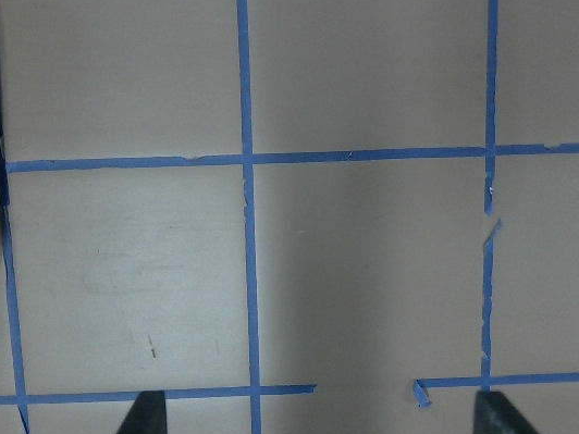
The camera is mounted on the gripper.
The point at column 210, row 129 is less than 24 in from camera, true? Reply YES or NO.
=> YES.
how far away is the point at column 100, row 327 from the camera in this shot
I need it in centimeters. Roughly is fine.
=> Relative to the camera, the point at column 100, row 327 sits at a depth of 51 cm.
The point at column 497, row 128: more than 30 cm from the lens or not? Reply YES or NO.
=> YES.
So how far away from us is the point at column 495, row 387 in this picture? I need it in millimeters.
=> In this image, the depth of the point at column 495, row 387 is roughly 534 mm.
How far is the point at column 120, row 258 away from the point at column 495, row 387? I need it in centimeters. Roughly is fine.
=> Between the point at column 120, row 258 and the point at column 495, row 387, the distance is 41 cm.
